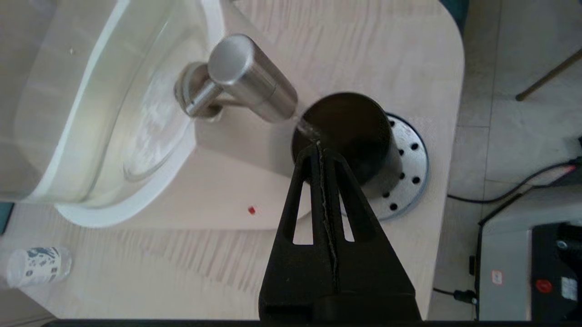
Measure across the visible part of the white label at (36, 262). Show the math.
Actual span ≈ 6.7 cm
Opposite edges: (36, 247), (37, 283)
Span in pixels = √((37 - 36)² + (283 - 247)²) = 36 px
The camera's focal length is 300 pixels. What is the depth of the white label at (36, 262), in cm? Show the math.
Depth = focal length · actual span / span in pixels = 300 · 6.7 / 36 = 55.8 cm
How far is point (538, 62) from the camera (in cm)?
91.1
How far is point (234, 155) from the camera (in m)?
0.21
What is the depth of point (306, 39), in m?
0.45
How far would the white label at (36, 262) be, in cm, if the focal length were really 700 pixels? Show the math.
Depth = focal length · actual span / span in pixels = 700 · 6.7 / 36 = 130.3 cm
